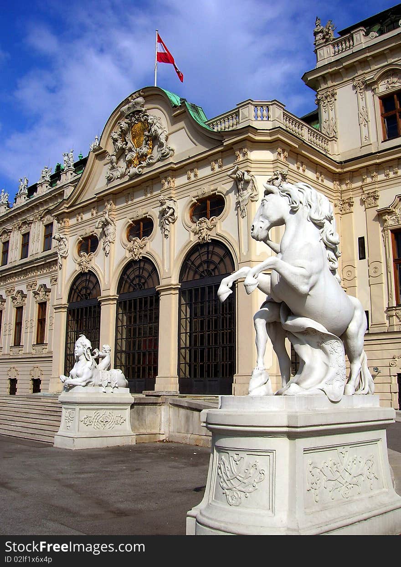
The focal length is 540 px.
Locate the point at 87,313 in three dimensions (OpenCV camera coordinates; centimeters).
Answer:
(-543, 145, 2592)

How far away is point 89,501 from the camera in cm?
674

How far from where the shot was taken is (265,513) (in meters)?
4.00

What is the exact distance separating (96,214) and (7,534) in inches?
864

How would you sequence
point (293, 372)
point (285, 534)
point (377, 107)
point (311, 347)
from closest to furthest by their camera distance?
point (285, 534) → point (311, 347) → point (293, 372) → point (377, 107)

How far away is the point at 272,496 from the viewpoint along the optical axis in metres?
4.02

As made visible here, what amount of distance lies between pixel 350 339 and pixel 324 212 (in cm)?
129

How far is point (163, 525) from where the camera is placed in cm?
546

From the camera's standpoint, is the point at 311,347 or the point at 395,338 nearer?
the point at 311,347

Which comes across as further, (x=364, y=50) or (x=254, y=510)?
(x=364, y=50)

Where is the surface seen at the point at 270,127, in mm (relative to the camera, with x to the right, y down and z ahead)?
(2543, -5666, 19562)

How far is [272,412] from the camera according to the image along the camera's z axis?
421cm

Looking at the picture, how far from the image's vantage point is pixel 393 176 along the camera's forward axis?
68.5 ft

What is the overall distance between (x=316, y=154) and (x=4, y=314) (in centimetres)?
2551

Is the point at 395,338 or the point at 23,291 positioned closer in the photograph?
the point at 395,338

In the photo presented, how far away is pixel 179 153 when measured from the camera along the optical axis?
22.3 metres

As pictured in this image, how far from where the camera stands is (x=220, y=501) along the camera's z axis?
430 centimetres

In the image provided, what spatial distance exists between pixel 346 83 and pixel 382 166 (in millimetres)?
4608

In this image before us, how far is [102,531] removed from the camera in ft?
17.2

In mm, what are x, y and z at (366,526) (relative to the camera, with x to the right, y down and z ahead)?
(1376, 2013, 4469)

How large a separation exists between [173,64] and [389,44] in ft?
32.1

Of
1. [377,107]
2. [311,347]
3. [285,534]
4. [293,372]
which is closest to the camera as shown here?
[285,534]
